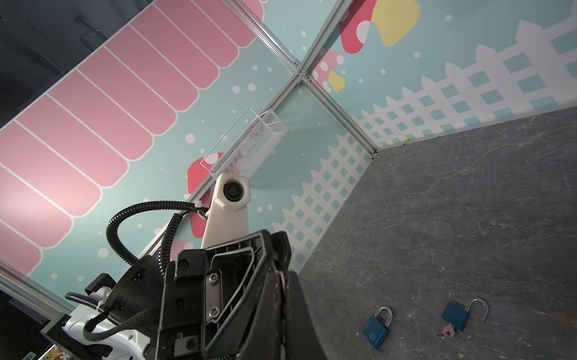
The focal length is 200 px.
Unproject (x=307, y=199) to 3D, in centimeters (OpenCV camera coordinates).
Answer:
(9.3, 9.9, 78.5)

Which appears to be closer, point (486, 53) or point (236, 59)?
point (486, 53)

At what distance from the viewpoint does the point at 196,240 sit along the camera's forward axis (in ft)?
2.217

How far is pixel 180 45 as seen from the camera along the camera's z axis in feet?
2.279

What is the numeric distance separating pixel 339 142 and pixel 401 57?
0.365 meters

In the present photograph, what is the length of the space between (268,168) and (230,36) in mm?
475

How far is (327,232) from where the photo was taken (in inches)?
27.43

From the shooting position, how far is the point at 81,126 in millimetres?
609

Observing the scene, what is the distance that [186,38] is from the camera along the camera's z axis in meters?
0.701

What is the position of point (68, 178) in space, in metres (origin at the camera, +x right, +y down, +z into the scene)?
(-0.635, 0.016, 0.594)

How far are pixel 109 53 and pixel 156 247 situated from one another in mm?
593

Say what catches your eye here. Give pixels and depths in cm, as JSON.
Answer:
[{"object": "open padlock", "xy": [456, 316], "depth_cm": 27.9}, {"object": "closed padlock", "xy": [377, 327], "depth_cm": 35.0}]

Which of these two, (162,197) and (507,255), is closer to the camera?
(507,255)

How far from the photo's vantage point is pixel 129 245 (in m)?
0.621

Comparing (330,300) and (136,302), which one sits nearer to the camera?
(136,302)

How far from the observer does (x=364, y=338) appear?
0.368m

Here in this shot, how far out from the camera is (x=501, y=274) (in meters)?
0.278

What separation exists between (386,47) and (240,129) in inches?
19.49
